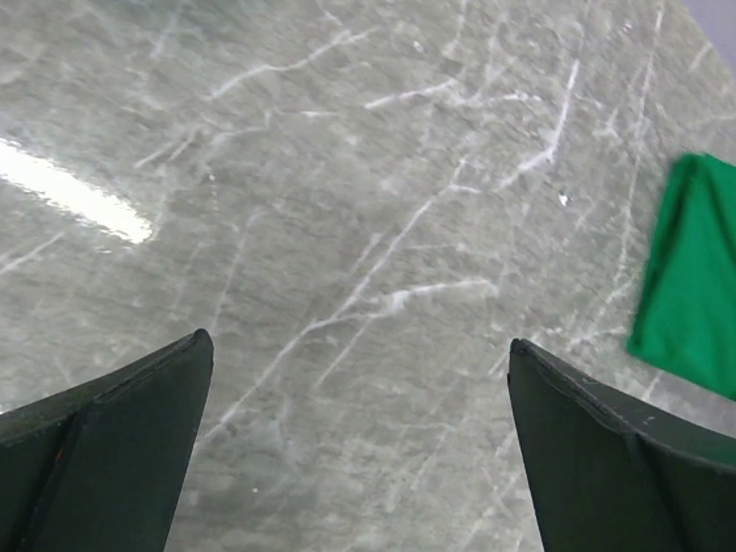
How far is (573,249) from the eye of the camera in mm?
439

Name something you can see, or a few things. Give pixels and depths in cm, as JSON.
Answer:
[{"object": "green t-shirt", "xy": [730, 299], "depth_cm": 51.7}]

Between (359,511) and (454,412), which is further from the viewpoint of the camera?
(454,412)

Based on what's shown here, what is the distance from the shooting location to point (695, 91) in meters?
0.544

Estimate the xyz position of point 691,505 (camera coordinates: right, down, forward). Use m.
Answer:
(0.040, 0.028, 0.061)

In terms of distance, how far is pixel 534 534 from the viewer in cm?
40.6

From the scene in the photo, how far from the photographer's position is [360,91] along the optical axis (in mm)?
342

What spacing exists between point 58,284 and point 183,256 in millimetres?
61

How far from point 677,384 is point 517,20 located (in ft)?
1.261

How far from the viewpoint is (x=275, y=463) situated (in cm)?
30.5

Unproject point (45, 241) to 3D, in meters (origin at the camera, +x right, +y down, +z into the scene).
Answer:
(-0.158, -0.017, 0.253)

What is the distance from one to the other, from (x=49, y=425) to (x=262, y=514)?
24.8 centimetres

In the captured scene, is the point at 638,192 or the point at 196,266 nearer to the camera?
the point at 196,266

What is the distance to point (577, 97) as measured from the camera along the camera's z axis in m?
0.448

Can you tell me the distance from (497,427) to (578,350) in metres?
0.110

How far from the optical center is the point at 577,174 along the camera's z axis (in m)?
0.445

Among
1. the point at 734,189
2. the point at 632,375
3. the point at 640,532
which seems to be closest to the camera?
the point at 640,532

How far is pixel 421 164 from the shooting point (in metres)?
0.364
